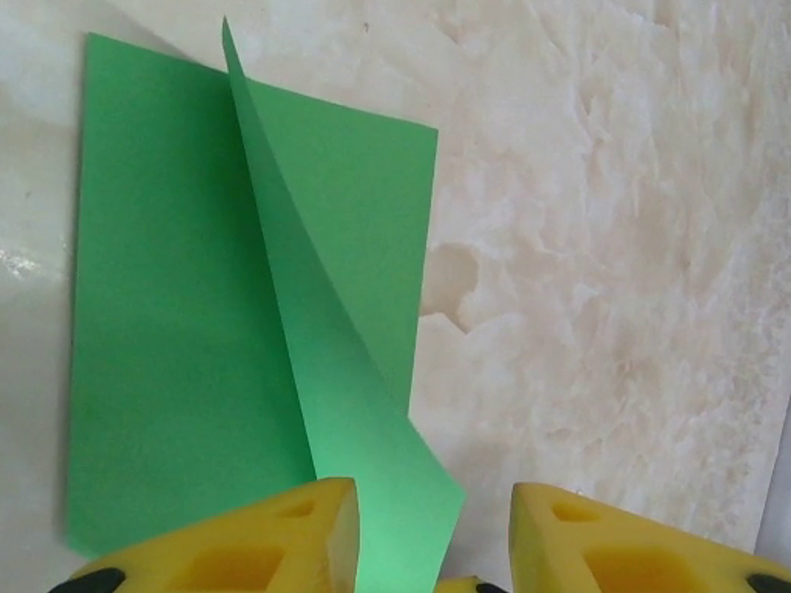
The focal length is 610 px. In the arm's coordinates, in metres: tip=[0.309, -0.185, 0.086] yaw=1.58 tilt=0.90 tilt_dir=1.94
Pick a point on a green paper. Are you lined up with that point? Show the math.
Green paper: at (187, 431)
Spot straight below the gripper: (196, 402)
Gap right in the picture ~ -0.002 m
Gap up in the picture ~ -0.007 m
Picture right, in the arm's axes = (cos(yaw), sin(yaw)) = (cos(1.58), sin(1.58)) = (-0.009, 1.000)
Picture up, in the arm's axes = (-sin(yaw), cos(yaw)) = (-1.000, -0.009)
Move = gap right * picture right + gap up * picture up = -0.002 * (-0.009, 1.000) + (-0.007) * (-1.000, -0.009) = (0.007, -0.002) m
New position = tip + move = (0.309, -0.185) + (0.007, -0.002) = (0.316, -0.187) m
Distance to move = sqrt(0.007**2 + (-0.002)**2) = 0.007 m
Lined up (within 0.02 m)? 0.007 < 0.02, so yes
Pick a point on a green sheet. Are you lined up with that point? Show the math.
Green sheet: at (263, 233)
Spot straight below the gripper: (196, 402)
Gap right in the picture ~ 0.016 m
Gap up in the picture ~ 0.038 m
Picture right, in the arm's axes = (cos(yaw), sin(yaw)) = (cos(1.58), sin(1.58)) = (-0.009, 1.000)
Picture up, in the arm's axes = (-sin(yaw), cos(yaw)) = (-1.000, -0.009)
Move = gap right * picture right + gap up * picture up = 0.016 * (-0.009, 1.000) + 0.038 * (-1.000, -0.009) = (-0.038, 0.016) m
New position = tip + move = (0.309, -0.185) + (-0.038, 0.016) = (0.271, -0.169) m
Distance to move = sqrt((-0.038)**2 + 0.016**2) = 0.041 m
Lined up (within 0.02 m)? 0.041 >= 0.02, so no
